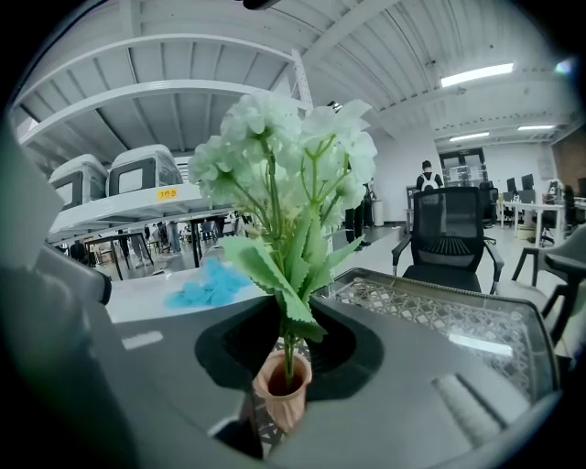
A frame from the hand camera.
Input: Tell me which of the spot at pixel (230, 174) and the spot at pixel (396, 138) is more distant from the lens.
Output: That would be the spot at pixel (396, 138).
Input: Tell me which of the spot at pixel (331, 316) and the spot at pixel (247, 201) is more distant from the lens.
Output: That would be the spot at pixel (247, 201).
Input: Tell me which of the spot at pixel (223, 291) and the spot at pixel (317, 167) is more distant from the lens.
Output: That would be the spot at pixel (223, 291).
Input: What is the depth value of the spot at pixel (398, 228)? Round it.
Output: Maybe 282 cm.
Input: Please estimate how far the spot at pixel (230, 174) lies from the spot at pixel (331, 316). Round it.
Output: 11 cm or so.
